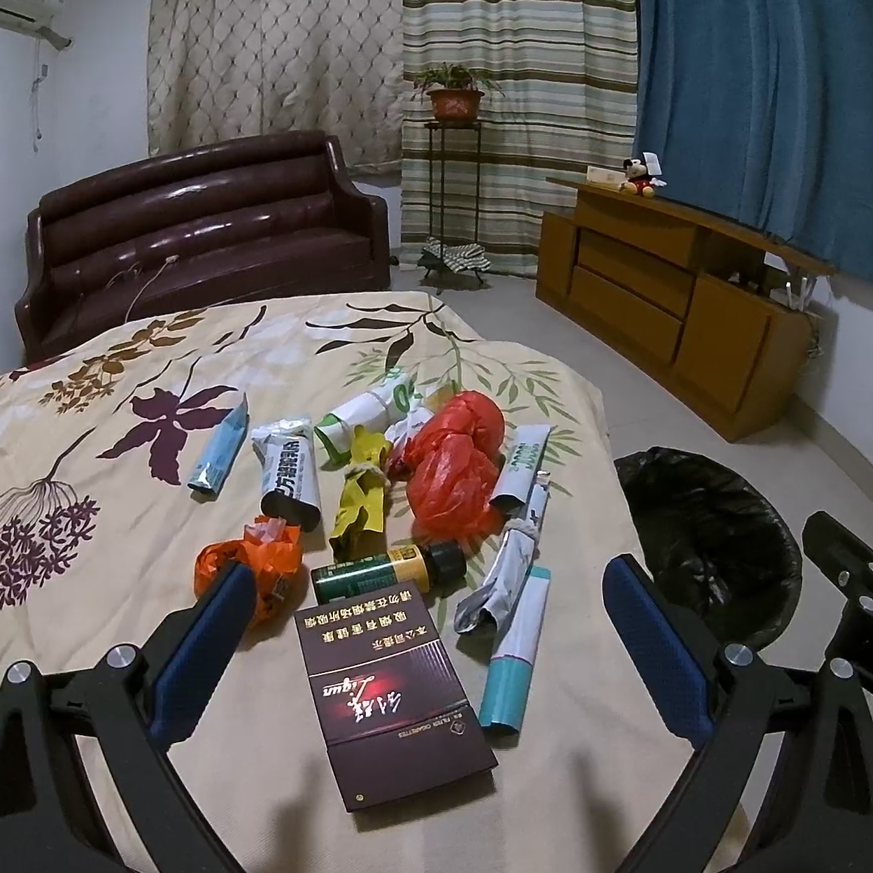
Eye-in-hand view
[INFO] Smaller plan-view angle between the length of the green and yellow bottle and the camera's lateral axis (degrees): 15
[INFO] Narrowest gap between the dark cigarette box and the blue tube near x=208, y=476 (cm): 12
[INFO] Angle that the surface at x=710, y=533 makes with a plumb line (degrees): 22
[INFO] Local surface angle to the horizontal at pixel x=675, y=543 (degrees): 58
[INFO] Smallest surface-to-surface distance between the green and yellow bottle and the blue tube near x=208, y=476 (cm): 10
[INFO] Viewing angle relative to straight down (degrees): 52
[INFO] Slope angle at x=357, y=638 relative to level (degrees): 1
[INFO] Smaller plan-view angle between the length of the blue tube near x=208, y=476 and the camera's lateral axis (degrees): 88
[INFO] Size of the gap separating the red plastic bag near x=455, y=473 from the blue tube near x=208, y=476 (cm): 12
